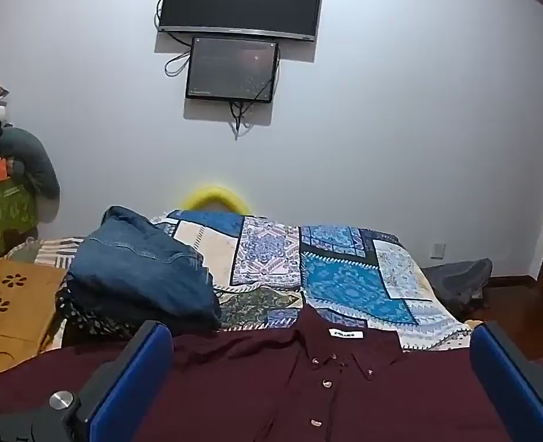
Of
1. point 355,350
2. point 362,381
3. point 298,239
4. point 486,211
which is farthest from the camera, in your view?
point 486,211

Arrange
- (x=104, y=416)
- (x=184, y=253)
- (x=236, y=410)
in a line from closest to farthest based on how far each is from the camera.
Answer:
(x=104, y=416) → (x=236, y=410) → (x=184, y=253)

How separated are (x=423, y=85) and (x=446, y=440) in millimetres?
1730

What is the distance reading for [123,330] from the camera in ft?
1.658

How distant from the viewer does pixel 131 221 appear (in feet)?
2.138

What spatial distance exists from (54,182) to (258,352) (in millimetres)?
1567

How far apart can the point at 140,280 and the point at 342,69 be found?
1.459 m

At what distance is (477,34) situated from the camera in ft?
5.085

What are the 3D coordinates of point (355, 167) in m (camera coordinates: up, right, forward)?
(0.268, 0.418, 1.739)

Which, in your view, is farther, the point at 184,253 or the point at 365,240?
the point at 365,240

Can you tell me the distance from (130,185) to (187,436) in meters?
1.526

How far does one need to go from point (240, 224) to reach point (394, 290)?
464mm

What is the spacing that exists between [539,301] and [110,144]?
2689mm

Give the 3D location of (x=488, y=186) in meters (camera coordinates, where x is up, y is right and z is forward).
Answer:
(0.207, 1.274, 1.824)

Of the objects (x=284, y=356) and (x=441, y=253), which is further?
(x=441, y=253)

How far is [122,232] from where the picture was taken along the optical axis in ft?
1.992

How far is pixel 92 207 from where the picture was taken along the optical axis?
1687mm

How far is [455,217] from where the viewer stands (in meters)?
1.866

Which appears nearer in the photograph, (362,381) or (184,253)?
(362,381)

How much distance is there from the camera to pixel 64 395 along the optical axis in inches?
2.82

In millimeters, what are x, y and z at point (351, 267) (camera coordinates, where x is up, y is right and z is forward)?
(-125, 210, 928)

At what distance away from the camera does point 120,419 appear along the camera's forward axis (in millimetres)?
80

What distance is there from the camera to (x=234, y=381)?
17.72 inches
